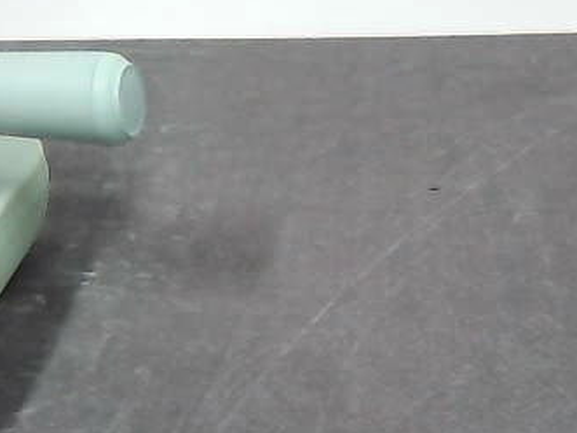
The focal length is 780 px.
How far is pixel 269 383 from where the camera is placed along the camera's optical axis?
31.2 cm

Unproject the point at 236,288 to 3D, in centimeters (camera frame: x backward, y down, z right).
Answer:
(-37.2, 3.4, -2.5)

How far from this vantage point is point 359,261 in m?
0.390

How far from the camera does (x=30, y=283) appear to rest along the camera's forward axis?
1.253 ft

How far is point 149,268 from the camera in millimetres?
390

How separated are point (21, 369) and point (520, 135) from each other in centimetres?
34.3

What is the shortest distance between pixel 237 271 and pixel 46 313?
0.293 feet

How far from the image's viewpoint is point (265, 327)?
0.344 m

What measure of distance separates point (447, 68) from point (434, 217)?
0.246 meters

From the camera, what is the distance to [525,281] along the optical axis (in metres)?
0.366

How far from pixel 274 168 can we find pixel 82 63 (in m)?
0.216

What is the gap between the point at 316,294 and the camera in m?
0.365

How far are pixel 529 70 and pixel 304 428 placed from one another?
43.2 cm

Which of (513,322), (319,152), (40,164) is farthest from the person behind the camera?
(319,152)

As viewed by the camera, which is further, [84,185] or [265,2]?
[265,2]

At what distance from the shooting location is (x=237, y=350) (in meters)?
0.331

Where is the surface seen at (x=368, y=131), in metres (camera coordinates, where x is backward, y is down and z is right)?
(-0.529, -0.056, 0.054)

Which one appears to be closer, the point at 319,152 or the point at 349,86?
the point at 319,152

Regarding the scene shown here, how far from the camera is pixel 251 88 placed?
0.609 meters

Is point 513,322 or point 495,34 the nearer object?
point 513,322

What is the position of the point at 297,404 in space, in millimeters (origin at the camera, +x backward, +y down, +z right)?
(-300, 73, 3)

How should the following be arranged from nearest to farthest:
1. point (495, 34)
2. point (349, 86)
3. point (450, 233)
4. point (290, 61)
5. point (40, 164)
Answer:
point (40, 164) → point (450, 233) → point (349, 86) → point (290, 61) → point (495, 34)

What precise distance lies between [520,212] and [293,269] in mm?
135
